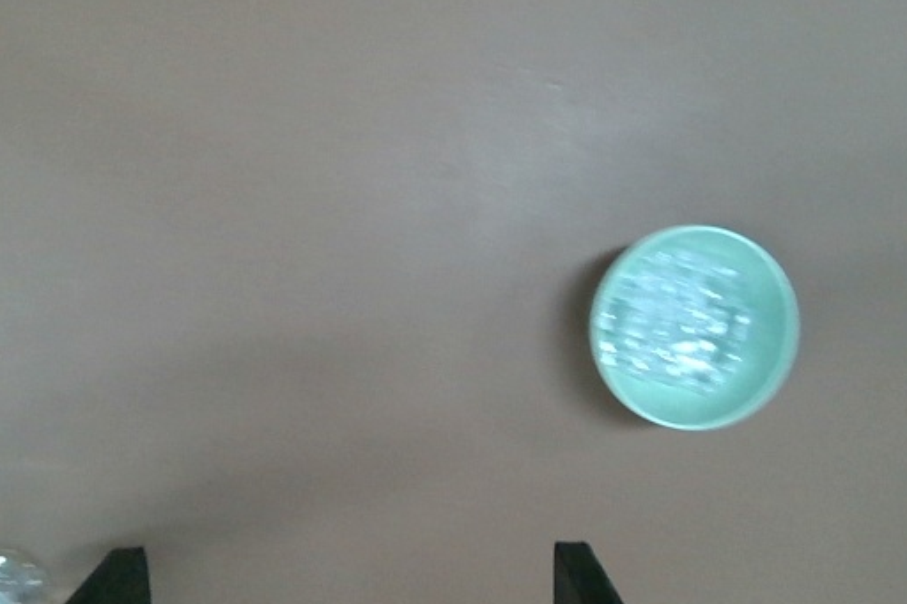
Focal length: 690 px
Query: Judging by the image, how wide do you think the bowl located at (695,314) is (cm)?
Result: 13.5
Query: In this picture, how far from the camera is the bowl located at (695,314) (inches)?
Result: 18.7
